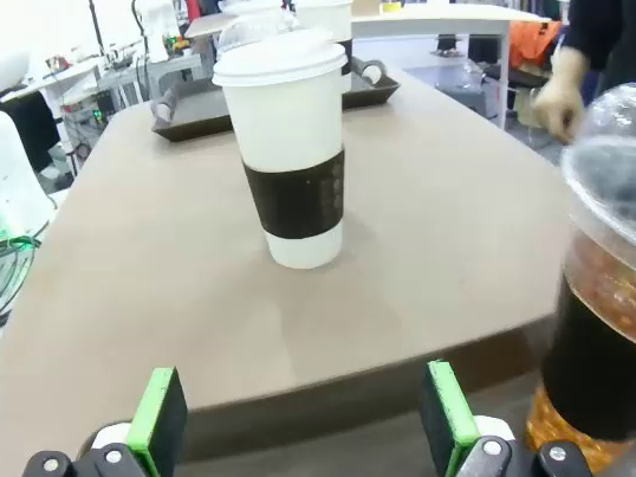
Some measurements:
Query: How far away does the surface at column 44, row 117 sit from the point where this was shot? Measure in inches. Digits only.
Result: 89.3
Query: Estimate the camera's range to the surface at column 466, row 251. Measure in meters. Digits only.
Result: 0.335
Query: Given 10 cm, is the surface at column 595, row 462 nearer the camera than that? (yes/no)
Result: No.
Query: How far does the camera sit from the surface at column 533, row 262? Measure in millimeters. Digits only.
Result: 315
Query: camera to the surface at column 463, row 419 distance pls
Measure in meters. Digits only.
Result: 0.101
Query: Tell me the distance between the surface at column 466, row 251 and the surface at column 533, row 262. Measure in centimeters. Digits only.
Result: 5.7
